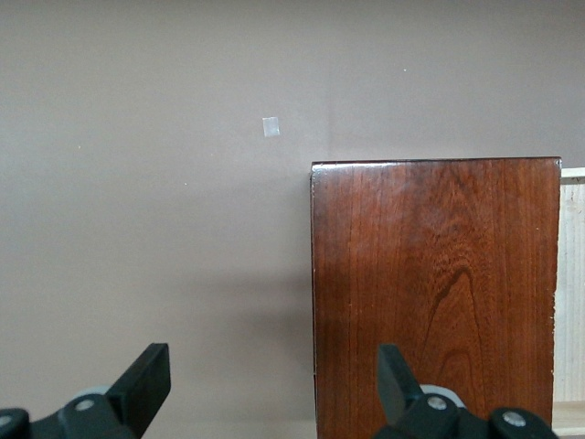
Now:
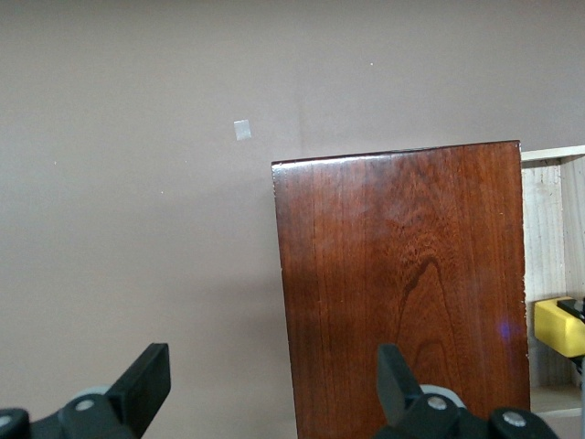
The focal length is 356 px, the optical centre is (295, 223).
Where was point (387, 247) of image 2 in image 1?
[421, 254]
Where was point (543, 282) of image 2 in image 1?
[566, 298]
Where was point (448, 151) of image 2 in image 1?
[489, 163]
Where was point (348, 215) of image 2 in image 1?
[385, 220]
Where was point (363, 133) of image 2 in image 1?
[391, 138]
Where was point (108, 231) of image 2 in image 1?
[128, 220]
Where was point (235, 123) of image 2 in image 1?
[263, 120]
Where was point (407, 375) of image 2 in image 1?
on the gripper
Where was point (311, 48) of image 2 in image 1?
[345, 50]
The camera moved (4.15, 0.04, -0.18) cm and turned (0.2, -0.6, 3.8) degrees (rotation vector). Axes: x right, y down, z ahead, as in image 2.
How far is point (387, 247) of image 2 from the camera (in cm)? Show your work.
Same point in image 1: (421, 254)
Lens distortion: small
Without the rotation = (421, 254) rotated by (-0.2, 0.6, -3.8) degrees = (427, 247)
Disparity in x = 427 - 387 = 40 px
Pixels from centre = 427 - 295 = 132 px
Depth = (focal length * move right - pixels from centre * move ahead) / disparity = (356 * 4.15 - 132 * (-0.18)) / 40 = (1477.4 - (-23.76)) / 40 = 1501.16 / 40 = 37.5 cm
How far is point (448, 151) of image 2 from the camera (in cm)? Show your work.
Same point in image 1: (489, 163)
Lens distortion: small
Without the rotation = (489, 163) rotated by (-0.2, 0.6, -3.8) degrees = (489, 151)
Disparity in x = 489 - 448 = 41 px
Pixels from centre = 489 - 295 = 194 px
Depth = (focal length * move right - pixels from centre * move ahead) / disparity = (356 * 4.15 - 194 * (-0.18)) / 41 = (1477.4 - (-34.92)) / 41 = 1512.32 / 41 = 36.9 cm
